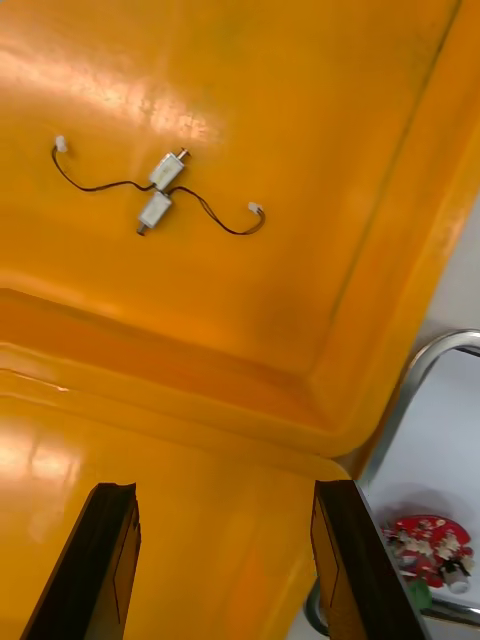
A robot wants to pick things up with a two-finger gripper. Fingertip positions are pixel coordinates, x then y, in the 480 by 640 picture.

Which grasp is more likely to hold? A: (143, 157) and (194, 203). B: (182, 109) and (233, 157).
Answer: A

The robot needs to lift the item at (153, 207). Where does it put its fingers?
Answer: [[128, 148], [189, 237]]

